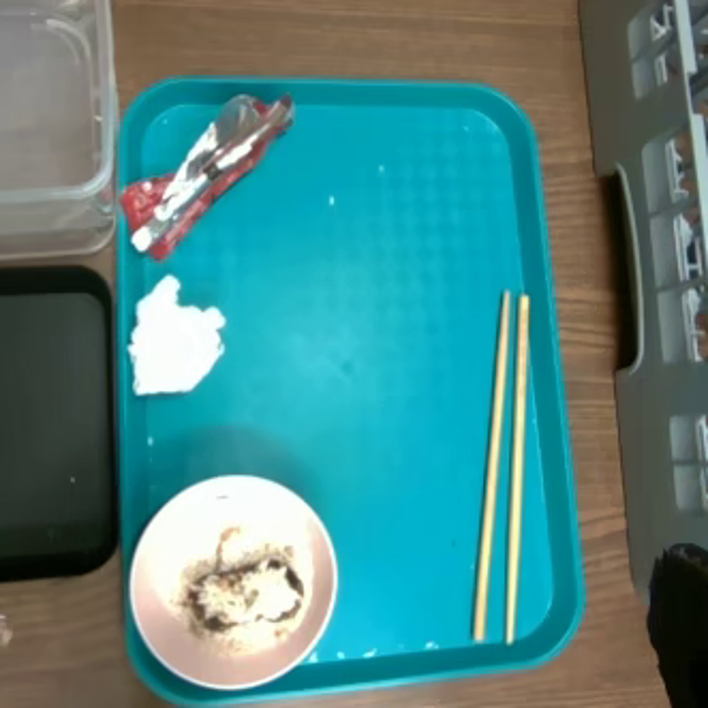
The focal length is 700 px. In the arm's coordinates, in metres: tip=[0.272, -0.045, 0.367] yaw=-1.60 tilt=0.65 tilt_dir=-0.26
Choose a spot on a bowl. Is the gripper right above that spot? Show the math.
Bowl: pixel (242, 503)
Where the gripper would land: (222, 476)
Gap right in the picture ≈ 0.014 m
Gap up in the picture ≈ -0.018 m
Picture right, in the arm's axes = (cos(yaw), sin(yaw)) = (cos(-1.60), sin(-1.60)) = (-0.029, -1.000)
Picture up, in the arm's axes = (-sin(yaw), cos(yaw)) = (1.000, -0.029)
Move = gap right · picture right + gap up · picture up = 0.014 · (-0.029, -1.000) + (-0.018) · (1.000, -0.029) = (-0.018, -0.013) m
Target = tip + move = (0.272, -0.045) + (-0.018, -0.013) = (0.254, -0.058) m
Length of the move = √((-0.018)² + (-0.013)²) = 0.022 m
Lined up (within 0.02 m)? 0.022 ≥ 0.02, so no
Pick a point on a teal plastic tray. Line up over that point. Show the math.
Teal plastic tray: pixel (356, 255)
Where the gripper would land: (222, 476)
Gap right in the picture ≈ 0.090 m
Gap up in the picture ≈ 0.154 m
Picture right, in the arm's axes = (cos(yaw), sin(yaw)) = (cos(-1.60), sin(-1.60)) = (-0.029, -1.000)
Picture up, in the arm's axes = (-sin(yaw), cos(yaw)) = (1.000, -0.029)
Move = gap right · picture right + gap up · picture up = 0.090 · (-0.029, -1.000) + 0.154 · (1.000, -0.029) = (0.151, -0.094) m
Target = tip + move = (0.272, -0.045) + (0.151, -0.094) = (0.423, -0.139) m
Length of the move = √(0.151² + (-0.094)²) = 0.178 m
Lined up before the move (within 0.02 m)? 0.178 ≥ 0.02, so no
